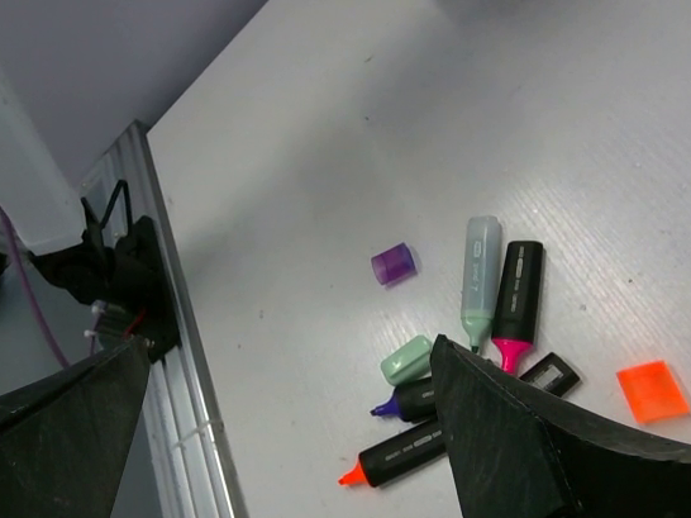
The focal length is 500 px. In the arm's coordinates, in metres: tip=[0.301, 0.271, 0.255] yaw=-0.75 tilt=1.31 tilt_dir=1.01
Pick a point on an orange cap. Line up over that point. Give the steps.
Orange cap: at (653, 395)
Going straight down, the gripper lands at: (510, 425)
Offset right in the image ≈ 0.085 m
Offset up in the image ≈ 0.010 m
Image right, in the arm's axes = (cos(yaw), sin(yaw)) = (cos(-0.75), sin(-0.75)) = (0.732, -0.682)
Image up, in the arm's axes = (-sin(yaw), cos(yaw)) = (0.682, 0.732)
Move = offset right × image right + offset up × image up = 0.085 × (0.732, -0.682) + 0.010 × (0.682, 0.732) = (0.069, -0.051) m
New position = tip + move = (0.301, 0.271) + (0.069, -0.051) = (0.370, 0.220) m
Length of the move = √(0.069² + (-0.051)²) = 0.086 m
Lined up before the move (within 0.02 m)? 0.086 ≥ 0.02, so no
